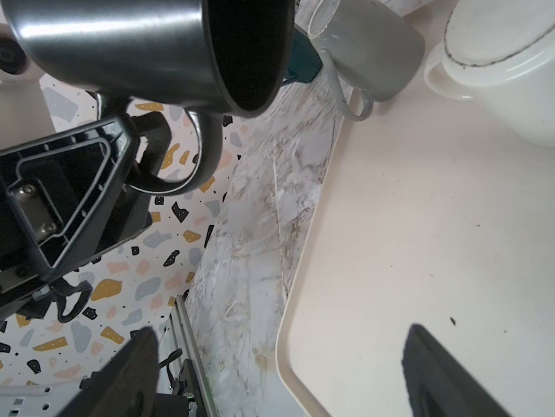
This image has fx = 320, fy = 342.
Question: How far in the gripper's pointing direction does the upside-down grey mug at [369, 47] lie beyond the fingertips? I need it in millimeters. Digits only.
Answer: 254

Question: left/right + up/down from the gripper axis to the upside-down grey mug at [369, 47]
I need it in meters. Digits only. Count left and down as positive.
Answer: (-0.081, -0.044)

